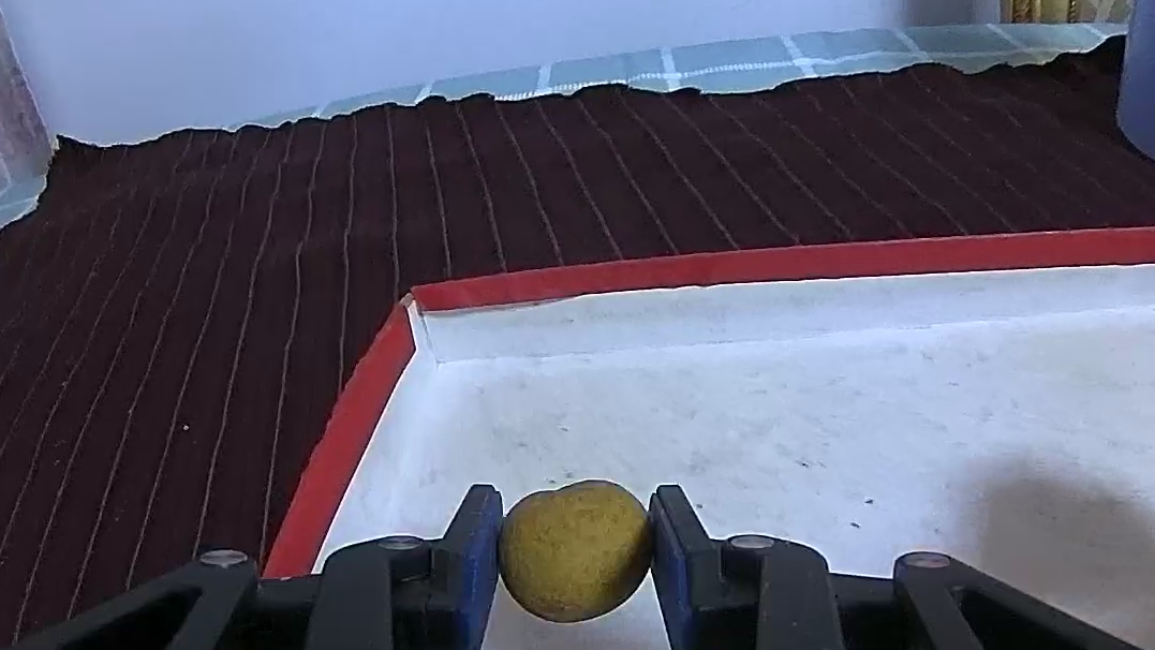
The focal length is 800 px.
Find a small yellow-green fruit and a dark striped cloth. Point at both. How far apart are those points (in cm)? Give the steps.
Small yellow-green fruit: at (579, 545), depth: about 13.0 cm
Dark striped cloth: at (120, 404), depth: about 30.3 cm
Gap in the image plane: about 19.6 cm
Depth gap = 30.3 - 13.0 = 17.3 cm
Total distance = sqrt(gap in the image plane^2 + depth gap^2) = sqrt(19.6^2 + 17.3^2) = 26.1 cm
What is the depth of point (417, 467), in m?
0.250
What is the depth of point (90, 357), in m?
0.339
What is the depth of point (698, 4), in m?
0.760
